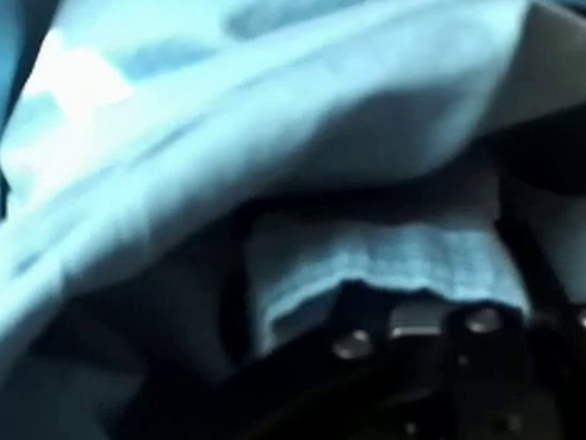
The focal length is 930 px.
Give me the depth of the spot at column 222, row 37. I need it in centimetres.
Around 17.9 cm.

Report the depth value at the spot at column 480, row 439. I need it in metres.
Around 0.096 m.

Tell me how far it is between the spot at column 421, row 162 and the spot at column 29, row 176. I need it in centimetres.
Around 8.6 cm.

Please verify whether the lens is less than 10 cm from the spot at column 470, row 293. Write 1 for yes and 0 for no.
0

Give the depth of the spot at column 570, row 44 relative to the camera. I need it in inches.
Around 5.7 in.

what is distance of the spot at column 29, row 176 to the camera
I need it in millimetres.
Around 191 mm.

